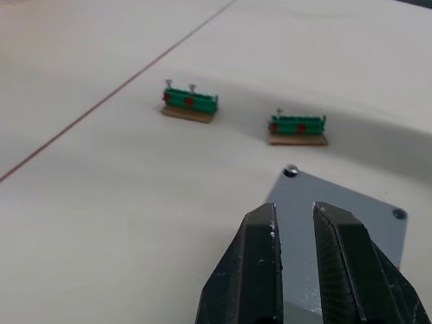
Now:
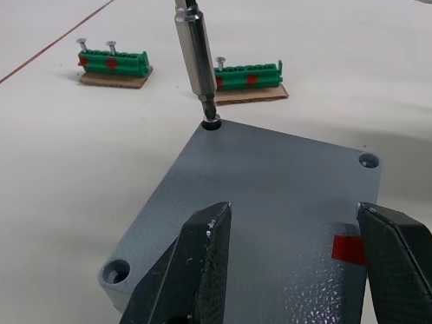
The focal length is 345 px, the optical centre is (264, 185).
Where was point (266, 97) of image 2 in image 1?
[311, 143]
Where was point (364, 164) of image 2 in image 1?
[395, 215]
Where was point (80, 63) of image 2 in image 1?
[163, 98]
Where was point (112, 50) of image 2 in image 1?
[191, 91]
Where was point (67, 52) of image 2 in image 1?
[148, 85]
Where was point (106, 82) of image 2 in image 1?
[182, 115]
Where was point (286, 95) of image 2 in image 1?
[326, 143]
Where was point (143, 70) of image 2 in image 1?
[213, 109]
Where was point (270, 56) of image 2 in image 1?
[313, 107]
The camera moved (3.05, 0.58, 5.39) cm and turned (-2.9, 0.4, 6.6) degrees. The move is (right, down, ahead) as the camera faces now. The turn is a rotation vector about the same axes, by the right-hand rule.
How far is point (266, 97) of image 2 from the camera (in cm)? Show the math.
In image 1: (311, 143)
Lens distortion: small
Without the rotation = (311, 143) rotated by (2.9, -0.4, -6.6) degrees = (303, 120)
Parallax in x = 303 − 266 = 37 px
Pixels from centre = 303 − 264 = 39 px
Depth = (focal length × move right − pixels from centre × move ahead) / parallax = (345 × 3.05 − 39 × 5.39) / 37 = (1052.25 − 210.21) / 37 = 842.04 / 37 = 22.8 cm
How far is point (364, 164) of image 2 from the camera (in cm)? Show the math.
In image 1: (395, 215)
Lens distortion: small
Without the rotation = (395, 215) rotated by (2.9, -0.4, -6.6) degrees = (394, 182)
Parallax in x = 394 − 364 = 30 px
Pixels from centre = 394 − 264 = 130 px
Depth = (focal length × move right − pixels from centre × move ahead) / parallax = (345 × 3.05 − 130 × 5.39) / 30 = (1052.25 − 700.7) / 30 = 351.55 / 30 = 11.7 cm
